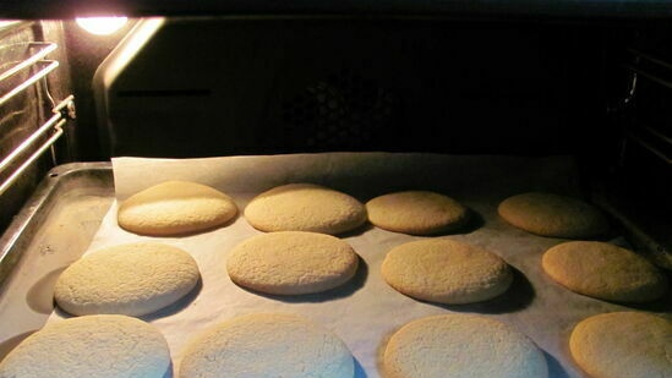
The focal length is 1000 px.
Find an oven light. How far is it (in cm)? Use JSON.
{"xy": [102, 25], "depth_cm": 81.4}
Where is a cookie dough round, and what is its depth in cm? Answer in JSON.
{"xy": [126, 280], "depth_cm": 68.5}
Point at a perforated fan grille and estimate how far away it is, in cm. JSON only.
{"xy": [338, 111], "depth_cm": 82.0}
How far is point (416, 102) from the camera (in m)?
0.819
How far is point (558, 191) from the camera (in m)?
0.833
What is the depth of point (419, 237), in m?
0.769
